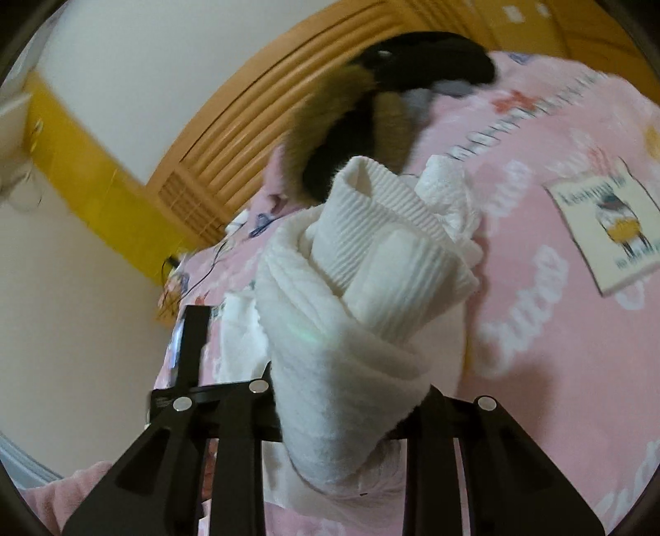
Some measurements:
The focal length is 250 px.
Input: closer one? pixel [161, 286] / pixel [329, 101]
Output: Pixel [329, 101].
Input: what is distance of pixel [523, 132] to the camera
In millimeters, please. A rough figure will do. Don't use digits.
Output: Three hundred seven millimetres.
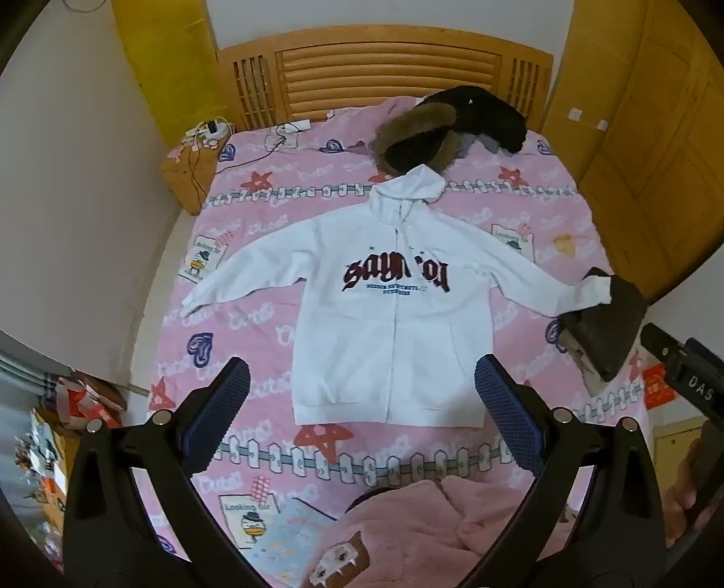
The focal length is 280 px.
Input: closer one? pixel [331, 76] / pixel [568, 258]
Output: Pixel [568, 258].
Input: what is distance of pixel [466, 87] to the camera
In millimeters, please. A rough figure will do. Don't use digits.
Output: One thousand ninety-five millimetres.
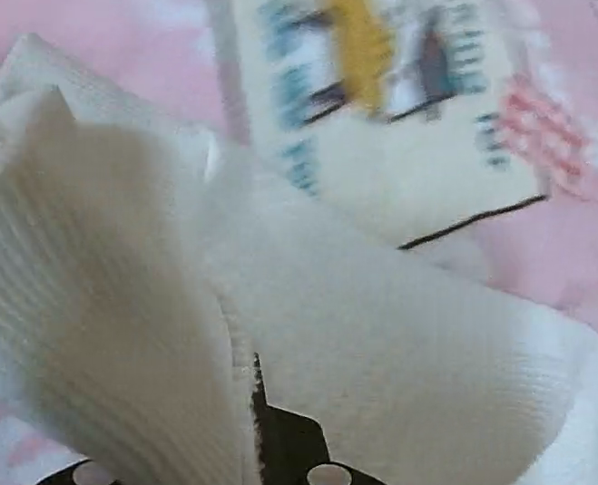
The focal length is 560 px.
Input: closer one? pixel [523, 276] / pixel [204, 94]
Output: Pixel [204, 94].
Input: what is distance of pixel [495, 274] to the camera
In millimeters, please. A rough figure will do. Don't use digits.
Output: Two hundred eighty-six millimetres.
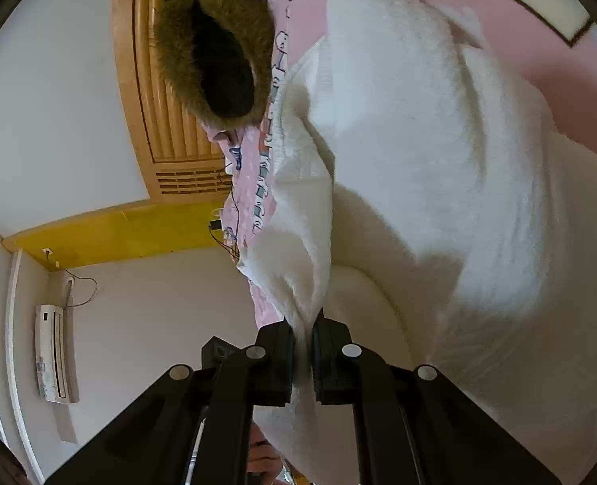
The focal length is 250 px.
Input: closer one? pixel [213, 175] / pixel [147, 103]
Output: Pixel [147, 103].
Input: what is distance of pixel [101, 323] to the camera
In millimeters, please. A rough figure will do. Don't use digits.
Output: One thousand three hundred sixty-one millimetres.
